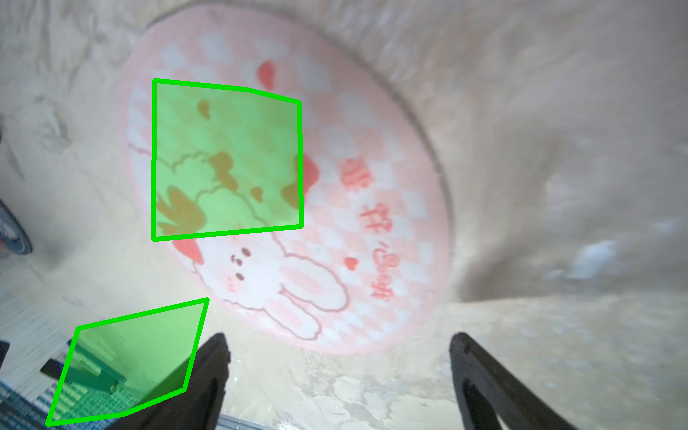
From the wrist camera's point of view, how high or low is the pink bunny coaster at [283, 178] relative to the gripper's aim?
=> The end-effector-frame vertical offset from the gripper line to the pink bunny coaster at [283, 178] comes out to 2.1 inches up.
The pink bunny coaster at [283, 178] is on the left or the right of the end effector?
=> The pink bunny coaster at [283, 178] is positioned to the gripper's left.
